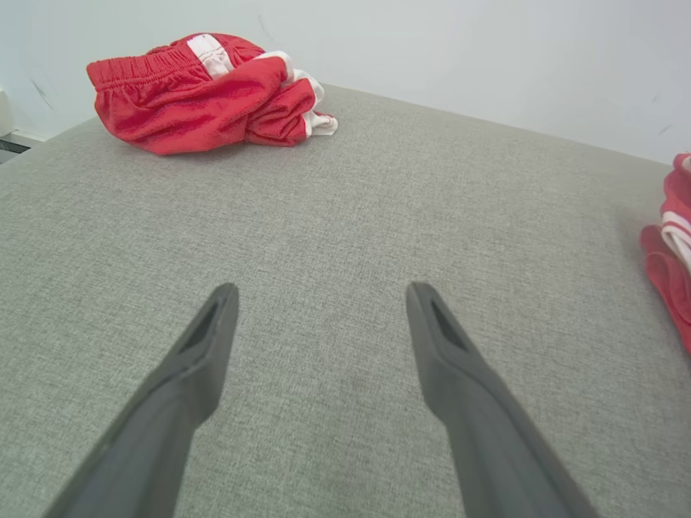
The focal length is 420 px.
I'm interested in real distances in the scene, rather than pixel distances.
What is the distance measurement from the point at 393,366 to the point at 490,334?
0.053 m

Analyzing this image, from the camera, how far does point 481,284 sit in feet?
0.742

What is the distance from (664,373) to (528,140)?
26.3 cm

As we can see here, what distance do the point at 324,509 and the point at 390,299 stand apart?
10.2cm

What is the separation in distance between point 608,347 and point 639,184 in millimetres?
211

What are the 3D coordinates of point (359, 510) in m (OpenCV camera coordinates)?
(0.006, 0.093, 0.146)

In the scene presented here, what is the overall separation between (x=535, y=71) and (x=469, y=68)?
0.278ft

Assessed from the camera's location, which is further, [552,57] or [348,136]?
[552,57]

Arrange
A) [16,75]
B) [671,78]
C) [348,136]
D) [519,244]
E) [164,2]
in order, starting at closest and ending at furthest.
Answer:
[519,244]
[348,136]
[671,78]
[164,2]
[16,75]

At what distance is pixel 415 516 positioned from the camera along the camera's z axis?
14.7cm

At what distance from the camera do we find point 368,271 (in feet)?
0.736

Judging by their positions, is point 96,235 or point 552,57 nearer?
point 96,235

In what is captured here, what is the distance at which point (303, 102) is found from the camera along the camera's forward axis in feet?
0.993

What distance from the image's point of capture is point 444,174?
310 millimetres

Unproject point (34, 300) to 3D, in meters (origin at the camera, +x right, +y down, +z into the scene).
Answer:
(-0.152, 0.020, 0.190)

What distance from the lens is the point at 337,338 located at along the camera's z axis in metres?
0.193

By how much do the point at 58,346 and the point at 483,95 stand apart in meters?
0.593

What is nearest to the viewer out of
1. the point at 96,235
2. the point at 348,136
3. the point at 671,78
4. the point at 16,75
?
the point at 96,235

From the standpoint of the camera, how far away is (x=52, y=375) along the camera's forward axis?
6.53 inches

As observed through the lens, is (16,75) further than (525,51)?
Yes

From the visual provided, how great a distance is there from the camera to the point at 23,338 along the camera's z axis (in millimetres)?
176

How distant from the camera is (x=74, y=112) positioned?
0.749m

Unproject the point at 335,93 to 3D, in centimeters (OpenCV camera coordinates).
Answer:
(-1.1, -16.9, 43.4)
